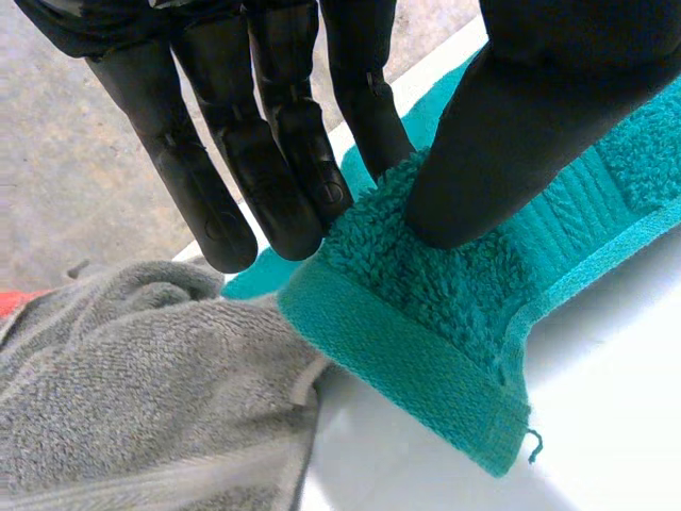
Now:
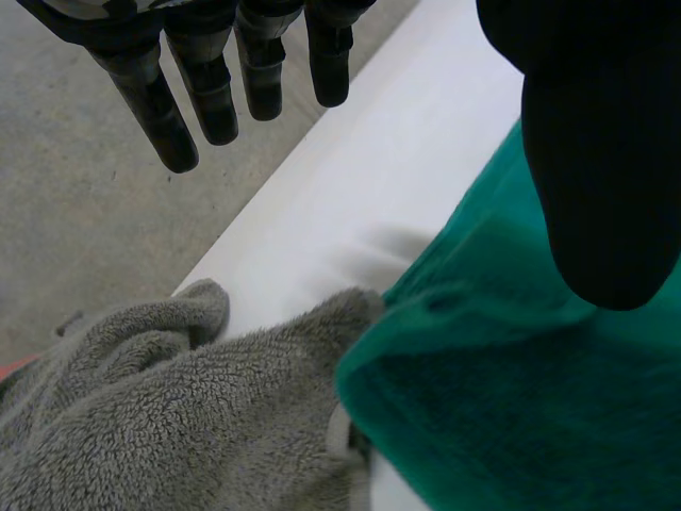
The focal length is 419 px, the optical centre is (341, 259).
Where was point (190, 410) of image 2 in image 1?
[204, 336]
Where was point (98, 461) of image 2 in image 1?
[137, 355]
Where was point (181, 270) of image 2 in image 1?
[180, 243]
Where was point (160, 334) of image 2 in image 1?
[171, 286]
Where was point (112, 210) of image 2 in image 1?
[131, 177]
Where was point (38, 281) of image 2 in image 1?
[52, 228]
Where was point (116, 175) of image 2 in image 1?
[141, 147]
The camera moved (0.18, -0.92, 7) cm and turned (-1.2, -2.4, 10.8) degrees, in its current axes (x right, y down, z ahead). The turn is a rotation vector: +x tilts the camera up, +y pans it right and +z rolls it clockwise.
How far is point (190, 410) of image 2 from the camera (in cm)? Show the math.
Match in image 1: (204, 336)
Lens distortion: small
Without the rotation = (204, 336) rotated by (1.2, 2.4, -10.8) degrees = (239, 348)
Disparity in y = 348 - 410 = -62 px
Pixels from centre = 348 - 259 = 89 px
Depth = (focal length * move down - pixels from centre * move ahead) / disparity = (419 * (-0.92) - 89 * 7) / (-62) = (-385.48 - 623) / (-62) = -1008.48 / (-62) = 16.3 cm
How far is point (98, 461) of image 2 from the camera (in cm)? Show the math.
Match in image 1: (137, 355)
Lens distortion: small
Without the rotation = (137, 355) rotated by (1.2, 2.4, -10.8) degrees = (179, 378)
Disparity in y = 378 - 461 = -83 px
Pixels from centre = 378 - 259 = 119 px
Depth = (focal length * move down - pixels from centre * move ahead) / disparity = (419 * (-0.92) - 119 * 7) / (-83) = (-385.48 - 833) / (-83) = -1218.48 / (-83) = 14.7 cm
